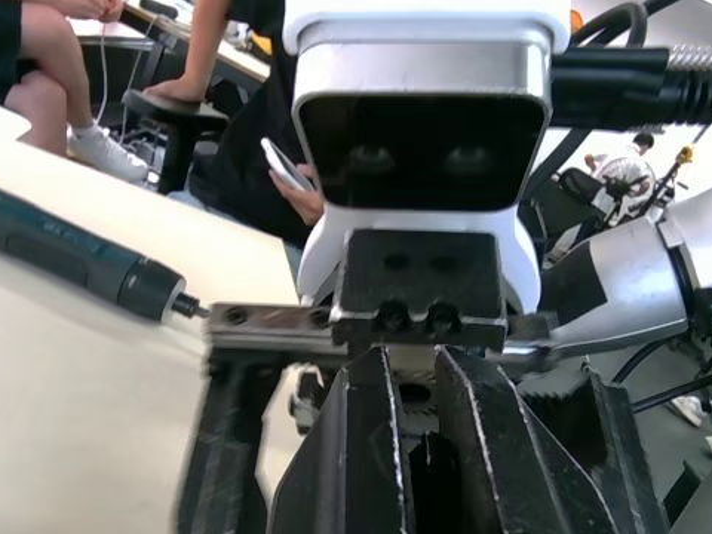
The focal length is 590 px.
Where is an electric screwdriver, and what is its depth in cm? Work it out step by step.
Location: (48, 251)
Opposite edges: (51, 273), (73, 224)
Span in the image = √((73 − 51)² + (273 − 224)²) = 54 px
Real span ≈ 3.6 cm
Distance = focal length × real span ÷ span in the image = 590 × 3.6 ÷ 54 = 39.3 cm
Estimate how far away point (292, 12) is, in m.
0.087
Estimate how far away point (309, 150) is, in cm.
10.3
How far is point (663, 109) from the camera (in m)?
0.108
